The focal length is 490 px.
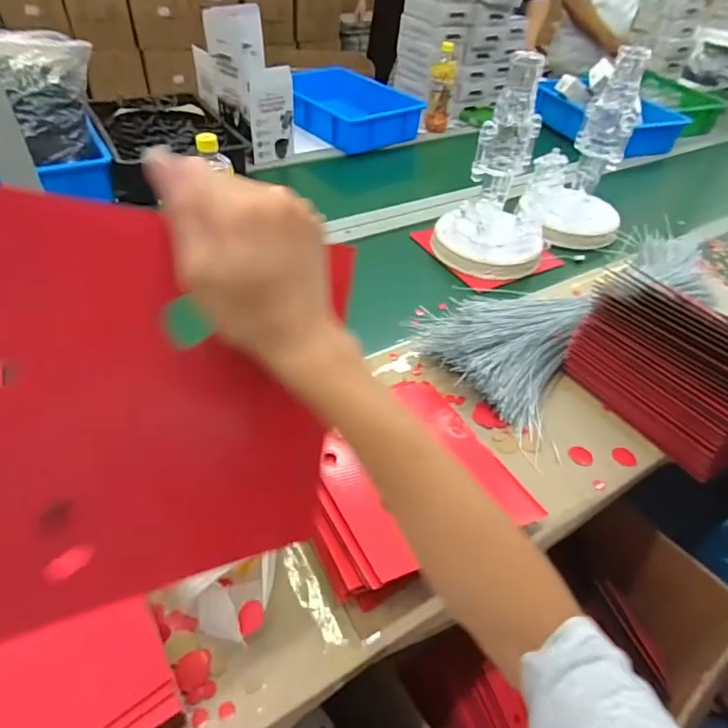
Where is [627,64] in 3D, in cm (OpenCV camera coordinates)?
(47.4, -53.8, 87.8)

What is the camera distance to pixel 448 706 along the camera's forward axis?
0.673 metres

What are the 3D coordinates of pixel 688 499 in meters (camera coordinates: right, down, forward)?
(1.002, 0.418, 1.509)

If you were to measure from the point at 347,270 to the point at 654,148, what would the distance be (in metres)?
1.545

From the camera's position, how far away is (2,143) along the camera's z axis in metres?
0.627

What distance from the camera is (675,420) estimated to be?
60.0 centimetres

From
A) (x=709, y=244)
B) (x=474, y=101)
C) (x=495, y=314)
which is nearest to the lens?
(x=495, y=314)

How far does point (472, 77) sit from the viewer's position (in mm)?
1506

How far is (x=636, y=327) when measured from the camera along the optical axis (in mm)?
629

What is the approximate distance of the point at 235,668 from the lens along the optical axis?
1.377 feet

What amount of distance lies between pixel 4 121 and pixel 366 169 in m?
0.924

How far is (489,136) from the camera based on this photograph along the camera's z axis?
81.9cm

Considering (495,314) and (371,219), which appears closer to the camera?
(495,314)

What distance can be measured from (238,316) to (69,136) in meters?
0.975

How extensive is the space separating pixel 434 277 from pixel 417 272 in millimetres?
37

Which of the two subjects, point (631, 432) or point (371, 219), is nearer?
point (631, 432)

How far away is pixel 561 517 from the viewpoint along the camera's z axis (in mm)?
546

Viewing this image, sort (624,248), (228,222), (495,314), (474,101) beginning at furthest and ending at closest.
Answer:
1. (474,101)
2. (624,248)
3. (495,314)
4. (228,222)

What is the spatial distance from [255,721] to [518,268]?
780 mm

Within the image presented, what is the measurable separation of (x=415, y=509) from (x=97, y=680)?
29.5cm

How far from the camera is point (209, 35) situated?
1120 millimetres

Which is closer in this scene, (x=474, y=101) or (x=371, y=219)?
(x=371, y=219)

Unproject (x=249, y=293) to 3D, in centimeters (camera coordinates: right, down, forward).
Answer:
(-5.8, -3.5, 24.7)
